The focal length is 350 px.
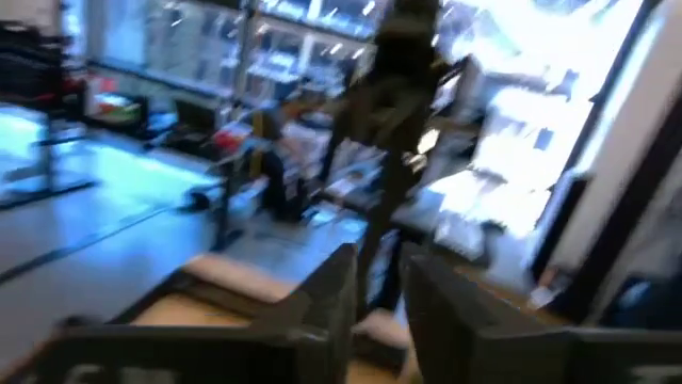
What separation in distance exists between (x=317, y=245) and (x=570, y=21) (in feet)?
9.277

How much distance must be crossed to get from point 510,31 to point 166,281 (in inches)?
129.72

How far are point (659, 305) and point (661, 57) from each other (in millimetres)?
1764

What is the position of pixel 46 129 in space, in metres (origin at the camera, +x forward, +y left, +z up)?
(2.547, 2.222, 0.493)

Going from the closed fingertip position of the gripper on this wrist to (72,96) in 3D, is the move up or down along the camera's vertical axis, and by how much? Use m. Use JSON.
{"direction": "up", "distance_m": 0.597}

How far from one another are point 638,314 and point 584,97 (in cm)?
178.2

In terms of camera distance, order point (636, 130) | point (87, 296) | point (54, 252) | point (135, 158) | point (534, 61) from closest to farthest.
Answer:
1. point (87, 296)
2. point (54, 252)
3. point (636, 130)
4. point (534, 61)
5. point (135, 158)

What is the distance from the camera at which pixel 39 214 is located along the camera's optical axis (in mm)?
2379

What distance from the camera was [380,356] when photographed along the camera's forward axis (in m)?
0.677

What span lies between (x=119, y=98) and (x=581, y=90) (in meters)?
3.628

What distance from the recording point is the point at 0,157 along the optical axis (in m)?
2.887

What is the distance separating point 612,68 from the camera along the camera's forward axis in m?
2.821

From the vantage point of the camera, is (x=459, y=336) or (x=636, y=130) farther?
(x=636, y=130)

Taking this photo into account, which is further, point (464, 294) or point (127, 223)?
point (127, 223)

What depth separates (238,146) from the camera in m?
2.182

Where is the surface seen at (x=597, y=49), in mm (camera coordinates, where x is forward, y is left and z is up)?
(2876, -2133, 1231)

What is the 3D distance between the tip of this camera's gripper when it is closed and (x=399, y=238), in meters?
0.984

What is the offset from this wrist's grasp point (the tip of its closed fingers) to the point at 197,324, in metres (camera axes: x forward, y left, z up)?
(0.546, 0.290, -0.227)

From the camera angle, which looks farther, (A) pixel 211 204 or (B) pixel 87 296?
(A) pixel 211 204

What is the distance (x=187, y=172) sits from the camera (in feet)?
11.949

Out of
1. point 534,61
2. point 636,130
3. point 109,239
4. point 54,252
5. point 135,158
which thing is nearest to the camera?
point 54,252

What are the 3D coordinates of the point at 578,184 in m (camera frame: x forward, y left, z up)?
(2.297, -1.571, 0.079)

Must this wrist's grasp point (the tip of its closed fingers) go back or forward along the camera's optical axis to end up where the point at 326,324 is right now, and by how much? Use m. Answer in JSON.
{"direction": "back", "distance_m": 0.050}

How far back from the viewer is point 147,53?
3541 mm

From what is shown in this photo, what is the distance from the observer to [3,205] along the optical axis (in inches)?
92.16

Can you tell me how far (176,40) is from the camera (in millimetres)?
3472

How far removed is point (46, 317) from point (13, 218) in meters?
1.096
